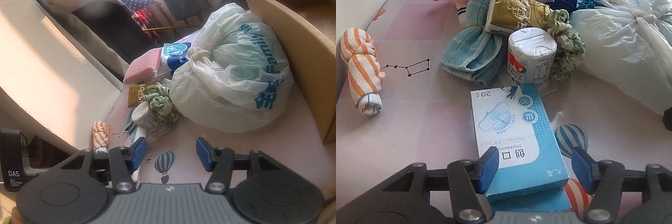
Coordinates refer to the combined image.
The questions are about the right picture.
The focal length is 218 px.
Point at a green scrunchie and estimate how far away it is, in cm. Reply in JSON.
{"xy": [567, 47], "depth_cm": 22.4}
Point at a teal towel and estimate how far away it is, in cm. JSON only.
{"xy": [471, 53], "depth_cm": 23.1}
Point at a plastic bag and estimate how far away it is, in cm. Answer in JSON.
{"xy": [635, 27], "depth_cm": 24.0}
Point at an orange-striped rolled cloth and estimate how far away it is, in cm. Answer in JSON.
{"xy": [362, 71], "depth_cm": 17.7}
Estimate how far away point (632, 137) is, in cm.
24.2
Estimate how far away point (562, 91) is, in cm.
26.0
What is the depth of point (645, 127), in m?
0.254
